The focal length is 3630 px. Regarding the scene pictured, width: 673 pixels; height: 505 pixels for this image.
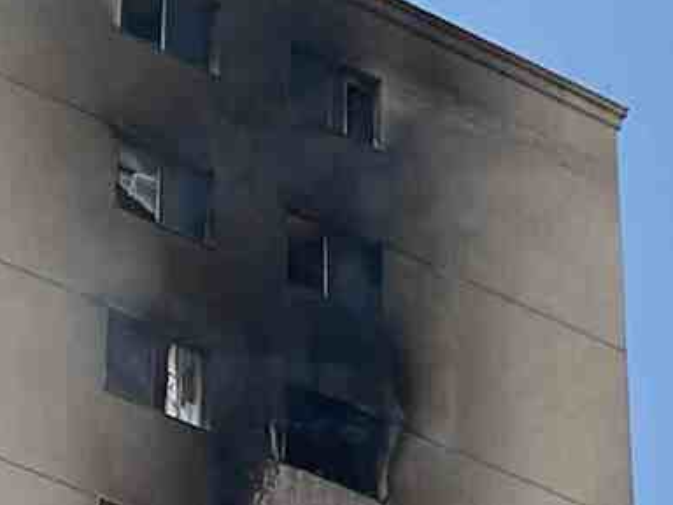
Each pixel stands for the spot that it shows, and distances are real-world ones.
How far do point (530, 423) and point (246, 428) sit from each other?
5593mm

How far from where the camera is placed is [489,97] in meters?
59.3

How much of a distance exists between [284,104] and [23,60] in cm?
514

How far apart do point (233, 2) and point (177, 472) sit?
8.80m

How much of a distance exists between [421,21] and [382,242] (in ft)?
16.2

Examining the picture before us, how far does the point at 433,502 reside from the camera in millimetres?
53832

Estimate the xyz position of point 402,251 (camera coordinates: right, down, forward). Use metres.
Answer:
(1.01, -0.01, 56.05)

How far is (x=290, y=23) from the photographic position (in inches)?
2245

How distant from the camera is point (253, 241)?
178ft

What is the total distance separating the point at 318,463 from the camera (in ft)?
174

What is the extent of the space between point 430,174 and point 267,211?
12.2 feet

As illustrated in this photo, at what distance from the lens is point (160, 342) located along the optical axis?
171ft

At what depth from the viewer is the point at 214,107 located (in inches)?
2164

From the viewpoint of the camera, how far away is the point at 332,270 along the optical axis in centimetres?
5508

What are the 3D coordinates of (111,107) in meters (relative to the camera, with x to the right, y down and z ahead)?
(-3.30, -2.12, 53.30)

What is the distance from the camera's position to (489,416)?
55440 mm

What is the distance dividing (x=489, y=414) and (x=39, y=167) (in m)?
8.32

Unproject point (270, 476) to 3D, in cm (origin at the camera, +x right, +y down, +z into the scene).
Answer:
(-94, 321, 5222)
